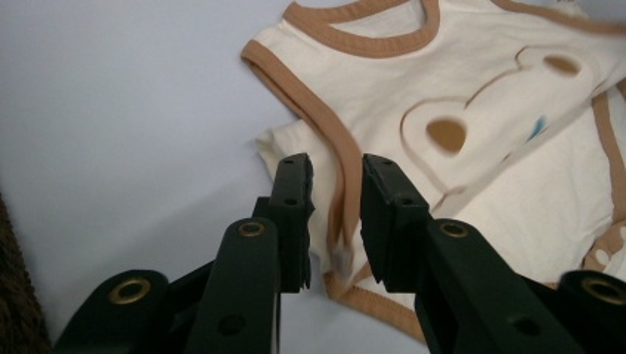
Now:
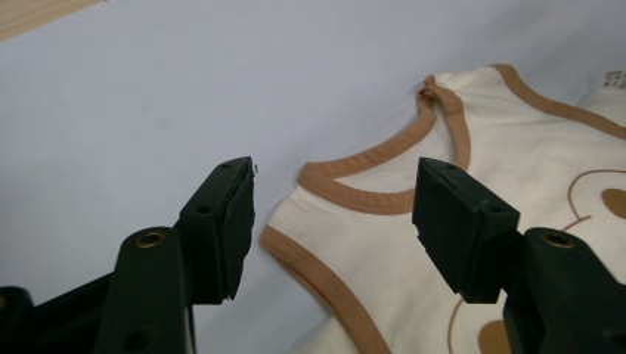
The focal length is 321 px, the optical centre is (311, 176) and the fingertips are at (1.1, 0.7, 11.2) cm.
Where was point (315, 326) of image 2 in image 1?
[287, 123]
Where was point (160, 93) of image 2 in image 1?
out of view
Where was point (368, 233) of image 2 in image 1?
[340, 66]
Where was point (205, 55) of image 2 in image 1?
out of view
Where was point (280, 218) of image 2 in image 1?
[264, 36]
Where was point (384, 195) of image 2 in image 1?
[360, 37]
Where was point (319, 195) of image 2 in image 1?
[301, 29]
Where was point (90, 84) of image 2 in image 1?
out of view
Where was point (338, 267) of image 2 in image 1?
[312, 84]
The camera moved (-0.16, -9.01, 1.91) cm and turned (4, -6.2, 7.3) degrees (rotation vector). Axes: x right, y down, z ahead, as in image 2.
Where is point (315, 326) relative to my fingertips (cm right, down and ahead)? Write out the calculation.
Same point in image 1: (287, 123)
Lens distortion: small
Corrected for the turn = (287, 123) rotated by (-4, 6.2, -7.3) degrees = (317, 147)
Parallax in y = 147 - 326 = -179 px
Pixels from centre = 147 - 176 = -29 px
Depth = (focal length × move down - pixels from centre × move ahead) / parallax = (321 × (-9.01) - (-29) × 1.91) / (-179) = (-2892.21 - (-55.39)) / (-179) = -2836.82 / (-179) = 15.8 cm
Right of the camera = (x - centre x) × depth / focal length = (315 - 311) × 15.8 / 321 = 0.2 cm
Down from the camera = (y - centre y) × depth / focal length = (326 - 176) × 15.8 / 321 = 7.4 cm
From the fingertips = (right, down, depth) - fingertips = (0.2, 7.4, 15.8) - (1.1, 0.7, 11.2) = (-0.9, 6.7, 4.6) cm
Between the fingers? no
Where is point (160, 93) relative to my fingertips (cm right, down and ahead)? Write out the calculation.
Same point in image 1: out of view, so can't triangulate
Depth ≈ 22.4 cm
Right of the camera = (x - centre x) × depth / focal length = (160 - 311) × 22.4 / 321 = -10.5 cm
Down from the camera = (y - centre y) × depth / focal length = (93 - 176) × 22.4 / 321 = -5.8 cm
From the fingertips = (right, down, depth) - fingertips = (-10.5, -5.8, 22.4) - (1.1, 0.7, 11.2) = (-11.6, -6.5, 11.2) cm
Between the fingers? no
